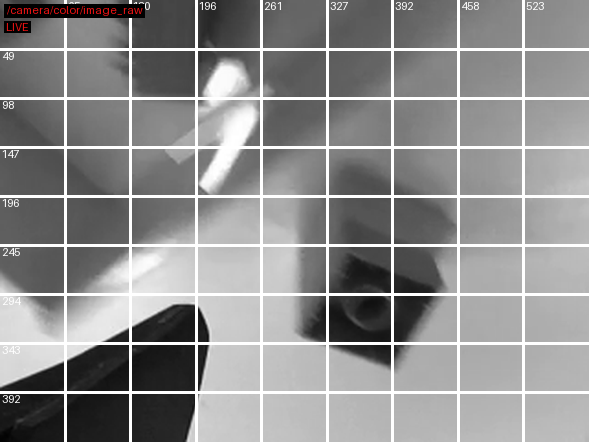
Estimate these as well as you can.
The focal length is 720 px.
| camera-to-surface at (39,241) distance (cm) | 20.8 |
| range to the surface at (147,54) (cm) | 19.7 |
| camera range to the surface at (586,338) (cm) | 27.9 |
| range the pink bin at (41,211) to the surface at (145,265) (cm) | 5.4 |
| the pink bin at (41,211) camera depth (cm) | 21.7 |
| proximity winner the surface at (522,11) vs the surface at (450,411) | surface at (522,11) |
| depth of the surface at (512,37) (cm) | 22.9 |
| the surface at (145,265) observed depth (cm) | 17.9 |
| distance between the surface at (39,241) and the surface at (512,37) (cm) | 15.5 |
